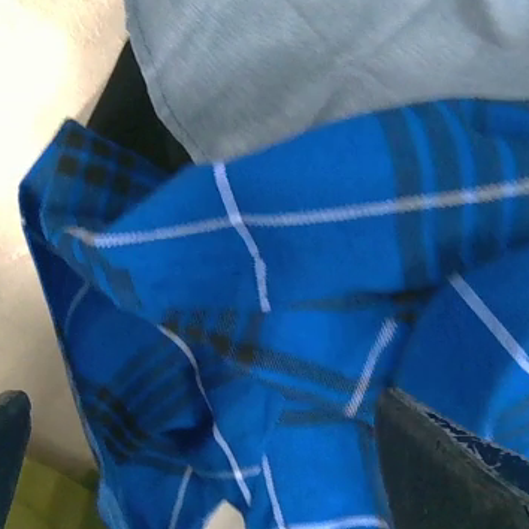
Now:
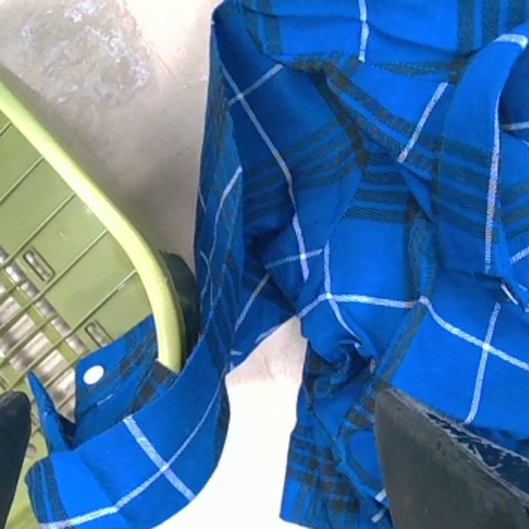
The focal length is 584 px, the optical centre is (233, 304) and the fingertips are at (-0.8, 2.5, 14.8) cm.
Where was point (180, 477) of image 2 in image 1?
out of view
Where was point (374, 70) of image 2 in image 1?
[287, 316]
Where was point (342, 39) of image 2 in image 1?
[232, 296]
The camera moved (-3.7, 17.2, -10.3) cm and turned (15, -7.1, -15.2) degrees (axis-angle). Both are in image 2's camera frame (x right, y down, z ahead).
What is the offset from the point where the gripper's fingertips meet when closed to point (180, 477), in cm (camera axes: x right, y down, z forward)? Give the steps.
Same point in image 1: out of view, so can't triangulate
Estimated depth: about 24.4 cm
Right of the camera = (x - centre x) * depth / focal length = (180 - 233) * 24.4 / 584 = -2.2 cm
Down from the camera = (y - centre y) * depth / focal length = (477 - 304) * 24.4 / 584 = 7.2 cm
From the fingertips = (right, down, depth) - fingertips = (-2.2, 7.2, 24.4) - (-0.8, 2.5, 14.8) = (-1.4, 4.7, 9.6) cm
Would the fingertips close on that exact spot? no
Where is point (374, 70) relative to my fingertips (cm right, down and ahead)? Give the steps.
Same point in image 1: (287, 316)
Lens distortion: small
Corrected for the turn = (287, 316) rotated by (-15, 7.1, 15.2) degrees = (338, 499)
Disparity in y = 499 - 70 = 429 px
Pixels from centre = 499 - 304 = 195 px
Depth = (focal length * move down - pixels from centre * move ahead) / disparity = (584 * 17.2 - 195 * (-10.3)) / 429 = (10044.8 - (-2008.5)) / 429 = 12053.3 / 429 = 28.1 cm
Right of the camera = (x - centre x) * depth / focal length = (374 - 233) * 28.1 / 584 = 6.8 cm
Down from the camera = (y - centre y) * depth / focal length = (70 - 304) * 28.1 / 584 = -11.3 cm
From the fingertips = (right, down, depth) - fingertips = (6.8, -11.3, 28.1) - (-0.8, 2.5, 14.8) = (7.6, -13.8, 13.3) cm
Would the fingertips close on that exact spot? no
